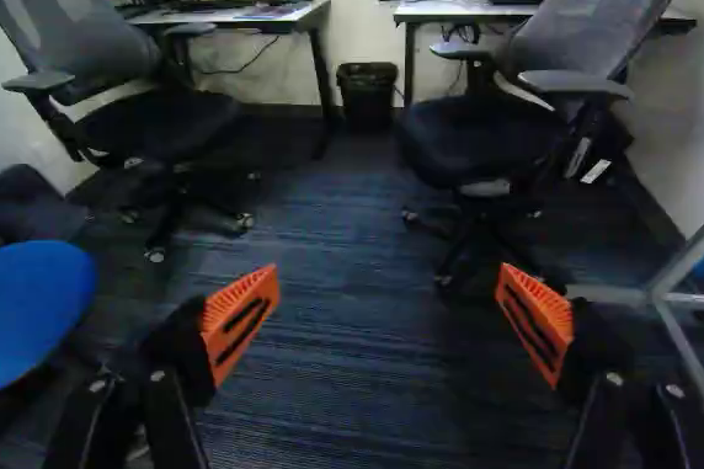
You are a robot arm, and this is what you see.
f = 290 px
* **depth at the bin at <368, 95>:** 1789 millimeters
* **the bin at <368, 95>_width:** 317 millimeters
